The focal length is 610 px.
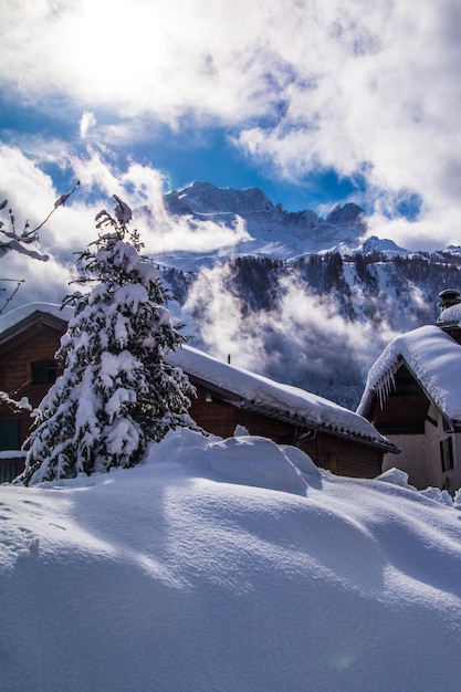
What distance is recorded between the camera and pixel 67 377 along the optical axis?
10.6 meters

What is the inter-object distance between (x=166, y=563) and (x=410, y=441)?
20.6m

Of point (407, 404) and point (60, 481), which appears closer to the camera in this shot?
point (60, 481)

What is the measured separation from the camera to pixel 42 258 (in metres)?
4.68

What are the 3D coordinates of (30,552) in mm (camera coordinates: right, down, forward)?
(-963, 992, 2928)

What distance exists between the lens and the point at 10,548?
2.94 metres

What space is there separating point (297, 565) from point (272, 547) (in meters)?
0.19

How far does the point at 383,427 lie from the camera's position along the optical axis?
23.0 meters

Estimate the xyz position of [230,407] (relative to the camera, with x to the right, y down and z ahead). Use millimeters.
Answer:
(0, 1553, 15398)

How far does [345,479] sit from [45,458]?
5602mm

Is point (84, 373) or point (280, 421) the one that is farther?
point (280, 421)

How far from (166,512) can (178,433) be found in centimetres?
318

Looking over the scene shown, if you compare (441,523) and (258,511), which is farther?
(441,523)

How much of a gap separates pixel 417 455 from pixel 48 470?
15417 millimetres

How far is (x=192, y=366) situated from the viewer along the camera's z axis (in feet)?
50.0

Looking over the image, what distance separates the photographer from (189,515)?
3875 millimetres

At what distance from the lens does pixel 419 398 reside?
69.2ft

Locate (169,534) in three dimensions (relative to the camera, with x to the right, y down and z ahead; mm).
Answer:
(-354, 1098, 3545)

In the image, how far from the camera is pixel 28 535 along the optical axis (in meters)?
3.10

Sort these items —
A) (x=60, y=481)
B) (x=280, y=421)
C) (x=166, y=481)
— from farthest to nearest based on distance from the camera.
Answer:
(x=280, y=421) → (x=60, y=481) → (x=166, y=481)

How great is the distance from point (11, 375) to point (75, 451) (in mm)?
8976

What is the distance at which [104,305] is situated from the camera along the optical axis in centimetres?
1074

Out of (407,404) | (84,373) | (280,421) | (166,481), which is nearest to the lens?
(166,481)
